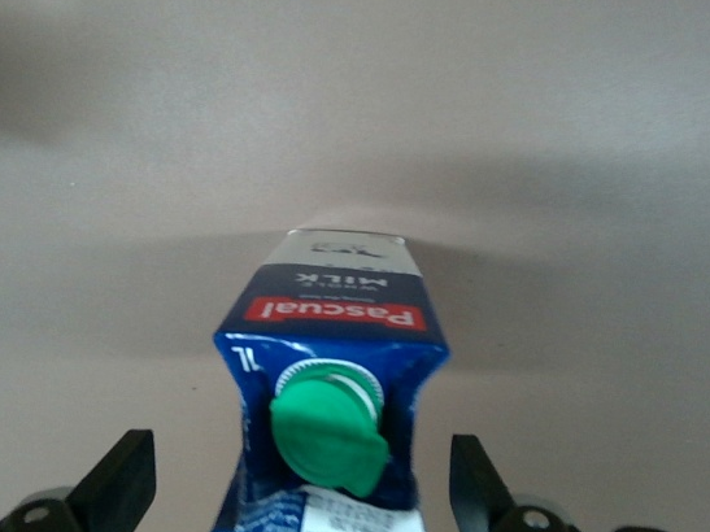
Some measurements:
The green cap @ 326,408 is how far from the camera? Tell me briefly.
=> In this image, the depth of the green cap @ 326,408 is roughly 13.6cm.
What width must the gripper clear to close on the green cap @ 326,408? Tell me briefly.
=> The span of the green cap @ 326,408 from edge to edge is 2.9cm.
